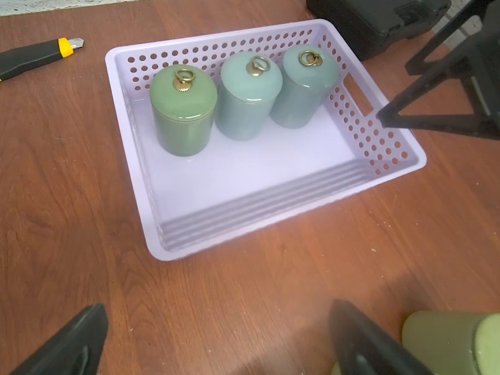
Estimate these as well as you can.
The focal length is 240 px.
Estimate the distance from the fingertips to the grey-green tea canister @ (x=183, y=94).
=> 22.9 cm
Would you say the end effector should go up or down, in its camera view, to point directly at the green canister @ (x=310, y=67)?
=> Up
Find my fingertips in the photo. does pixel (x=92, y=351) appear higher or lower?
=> Lower
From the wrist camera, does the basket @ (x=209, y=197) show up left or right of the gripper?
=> Left
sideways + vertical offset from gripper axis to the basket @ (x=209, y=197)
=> Left 1.4 cm, down 8.7 cm
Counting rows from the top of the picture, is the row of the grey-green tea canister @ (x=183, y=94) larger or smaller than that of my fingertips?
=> Smaller
